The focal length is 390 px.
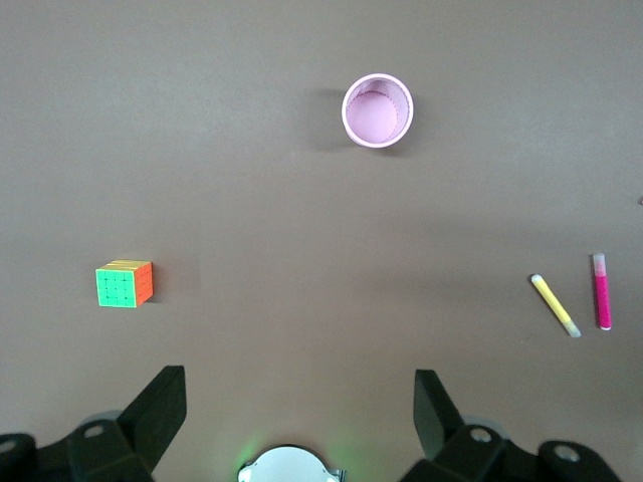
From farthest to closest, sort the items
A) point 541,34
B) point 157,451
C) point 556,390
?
point 556,390 → point 541,34 → point 157,451

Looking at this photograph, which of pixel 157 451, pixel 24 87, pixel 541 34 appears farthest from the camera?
pixel 24 87

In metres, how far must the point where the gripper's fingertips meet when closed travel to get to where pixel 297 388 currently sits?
0.562

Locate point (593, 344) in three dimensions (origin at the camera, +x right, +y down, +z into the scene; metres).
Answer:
(0.459, 0.170, 0.659)

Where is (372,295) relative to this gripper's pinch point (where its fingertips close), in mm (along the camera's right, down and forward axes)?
(90, 22, 486)

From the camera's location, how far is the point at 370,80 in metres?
0.502

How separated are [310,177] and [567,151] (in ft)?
1.296

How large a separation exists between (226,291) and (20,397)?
0.447 meters

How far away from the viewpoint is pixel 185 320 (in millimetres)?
669

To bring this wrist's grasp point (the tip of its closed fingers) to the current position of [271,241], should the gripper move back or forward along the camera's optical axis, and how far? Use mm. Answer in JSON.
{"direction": "forward", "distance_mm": 471}

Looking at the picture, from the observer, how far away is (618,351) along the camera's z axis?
2.167ft

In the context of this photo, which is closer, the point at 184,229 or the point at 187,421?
the point at 184,229

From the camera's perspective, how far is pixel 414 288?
25.42 inches

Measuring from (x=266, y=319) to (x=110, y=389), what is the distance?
324 millimetres

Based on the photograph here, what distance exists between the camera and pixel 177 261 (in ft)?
2.122

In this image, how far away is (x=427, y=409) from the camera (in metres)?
0.131

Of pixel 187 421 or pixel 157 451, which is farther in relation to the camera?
pixel 187 421

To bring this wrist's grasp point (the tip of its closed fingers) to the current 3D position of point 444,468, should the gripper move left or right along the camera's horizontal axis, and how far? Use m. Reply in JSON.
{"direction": "right", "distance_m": 0.037}

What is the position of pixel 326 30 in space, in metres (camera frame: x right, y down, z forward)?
(0.002, -0.313, 0.564)

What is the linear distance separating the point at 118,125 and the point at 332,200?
35.3 centimetres

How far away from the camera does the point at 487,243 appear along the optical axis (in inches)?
24.65

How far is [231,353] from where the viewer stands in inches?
26.80

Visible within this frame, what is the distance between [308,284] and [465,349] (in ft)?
0.959

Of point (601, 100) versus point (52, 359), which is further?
point (52, 359)

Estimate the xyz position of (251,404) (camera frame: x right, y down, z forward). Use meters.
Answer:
(-0.131, 0.287, 0.701)

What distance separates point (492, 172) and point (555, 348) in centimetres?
32.6

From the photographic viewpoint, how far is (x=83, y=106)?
1.957 ft
